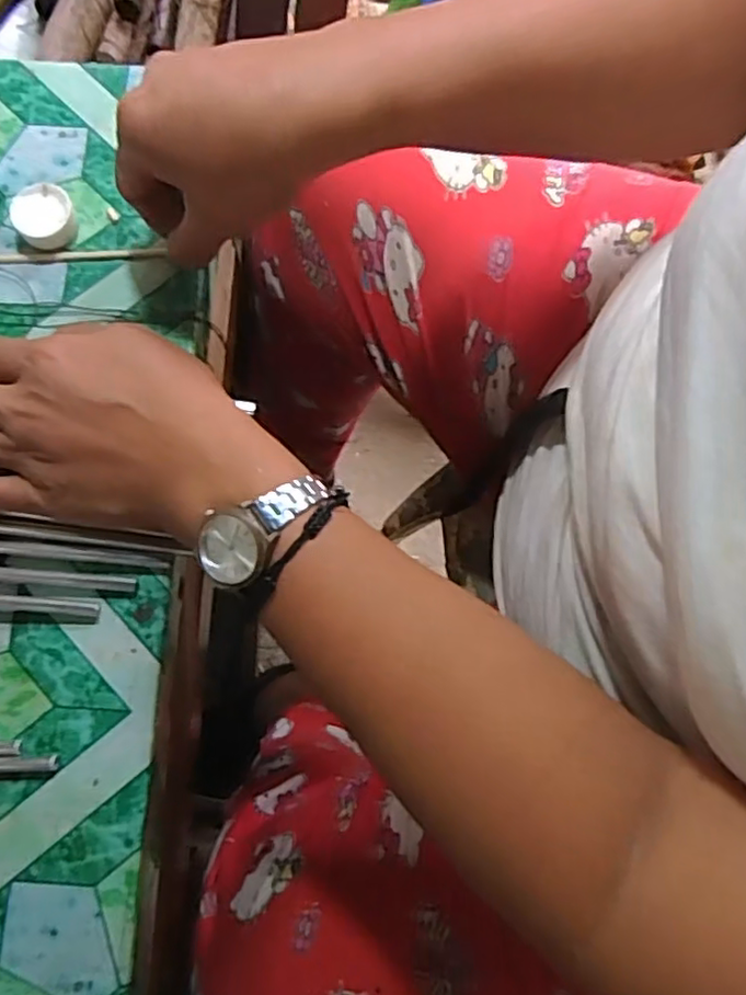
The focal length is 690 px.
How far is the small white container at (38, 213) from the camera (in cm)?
35.7
